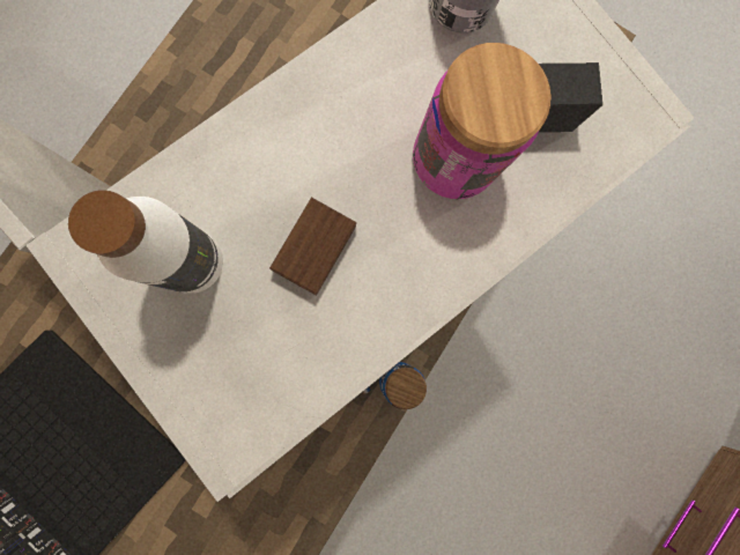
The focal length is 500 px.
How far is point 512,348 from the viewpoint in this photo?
1446 millimetres

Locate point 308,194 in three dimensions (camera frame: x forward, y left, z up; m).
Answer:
(0.375, 0.047, 0.063)

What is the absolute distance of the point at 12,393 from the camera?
771 millimetres

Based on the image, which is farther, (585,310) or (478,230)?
(585,310)

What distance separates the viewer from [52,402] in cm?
77.4

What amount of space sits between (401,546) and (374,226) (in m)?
1.27

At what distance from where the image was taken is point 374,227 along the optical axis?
37.5 cm

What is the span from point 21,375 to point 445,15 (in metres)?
0.80

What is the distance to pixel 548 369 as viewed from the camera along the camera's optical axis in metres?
1.45

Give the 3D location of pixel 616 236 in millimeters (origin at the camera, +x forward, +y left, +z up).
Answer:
(1499, -747, 124)

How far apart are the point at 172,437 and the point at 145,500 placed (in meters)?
0.52

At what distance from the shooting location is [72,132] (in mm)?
1440

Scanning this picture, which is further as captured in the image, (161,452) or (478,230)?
(161,452)

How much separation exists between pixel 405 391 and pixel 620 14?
1517 millimetres

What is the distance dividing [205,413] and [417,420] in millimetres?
1128

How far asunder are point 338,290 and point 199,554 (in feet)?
2.08

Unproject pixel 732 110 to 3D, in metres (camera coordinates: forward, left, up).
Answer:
(1.564, -1.145, 0.528)

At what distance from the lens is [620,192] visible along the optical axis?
1515mm

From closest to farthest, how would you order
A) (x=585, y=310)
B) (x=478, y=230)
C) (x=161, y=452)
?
(x=478, y=230) → (x=161, y=452) → (x=585, y=310)

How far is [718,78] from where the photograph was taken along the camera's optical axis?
157.3cm

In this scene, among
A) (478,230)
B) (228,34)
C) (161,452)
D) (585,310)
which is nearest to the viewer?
(478,230)

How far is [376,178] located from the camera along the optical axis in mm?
379
